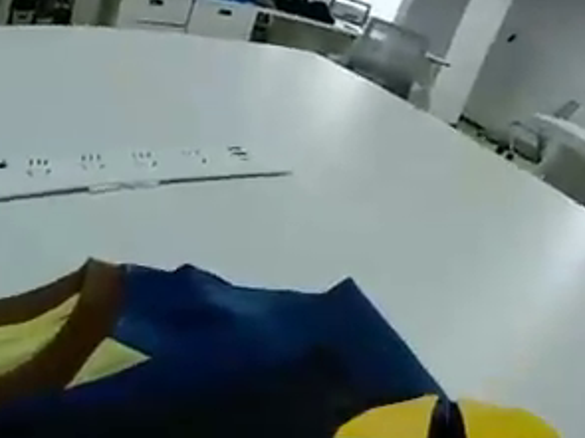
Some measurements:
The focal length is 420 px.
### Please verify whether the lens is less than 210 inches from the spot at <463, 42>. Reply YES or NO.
YES.

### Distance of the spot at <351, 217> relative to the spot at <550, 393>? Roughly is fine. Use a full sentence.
The segment joining the spot at <550, 393> and the spot at <351, 217> has a length of 7 inches.

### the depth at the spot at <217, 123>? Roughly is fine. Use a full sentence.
The estimated depth of the spot at <217, 123> from the camera is 16 inches.

